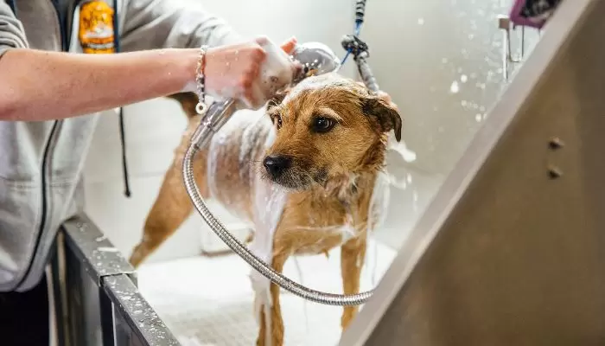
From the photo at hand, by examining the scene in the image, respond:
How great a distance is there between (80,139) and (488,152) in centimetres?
90

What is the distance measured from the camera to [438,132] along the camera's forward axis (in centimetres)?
116

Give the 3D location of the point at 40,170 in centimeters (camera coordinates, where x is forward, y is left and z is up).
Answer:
(106, 42, 0)

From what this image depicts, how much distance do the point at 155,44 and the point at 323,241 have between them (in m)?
0.45

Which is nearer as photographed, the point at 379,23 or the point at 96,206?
the point at 379,23

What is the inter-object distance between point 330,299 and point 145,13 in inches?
23.7

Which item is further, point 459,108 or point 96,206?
point 96,206

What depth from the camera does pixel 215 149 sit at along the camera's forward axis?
103cm

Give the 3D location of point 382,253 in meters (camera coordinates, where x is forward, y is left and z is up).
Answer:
(0.91, -0.11, -0.11)

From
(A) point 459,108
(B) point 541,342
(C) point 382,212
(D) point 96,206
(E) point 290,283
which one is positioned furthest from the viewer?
(D) point 96,206

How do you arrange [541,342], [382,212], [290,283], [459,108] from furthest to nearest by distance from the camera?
1. [459,108]
2. [382,212]
3. [290,283]
4. [541,342]

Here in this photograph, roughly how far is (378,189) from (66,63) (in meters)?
0.43

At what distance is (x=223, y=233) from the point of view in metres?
0.84

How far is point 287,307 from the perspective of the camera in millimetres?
896

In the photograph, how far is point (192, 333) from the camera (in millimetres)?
982

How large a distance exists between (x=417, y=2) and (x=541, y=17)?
31.1 inches

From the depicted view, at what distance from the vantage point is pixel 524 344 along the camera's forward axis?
17.0 inches

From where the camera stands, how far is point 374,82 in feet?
3.12

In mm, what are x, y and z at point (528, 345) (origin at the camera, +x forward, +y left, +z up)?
(434, -147, -112)

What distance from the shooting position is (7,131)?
0.99 metres

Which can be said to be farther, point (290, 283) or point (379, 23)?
point (379, 23)

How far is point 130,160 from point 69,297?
0.32 meters

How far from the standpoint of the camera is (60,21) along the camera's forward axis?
1002mm
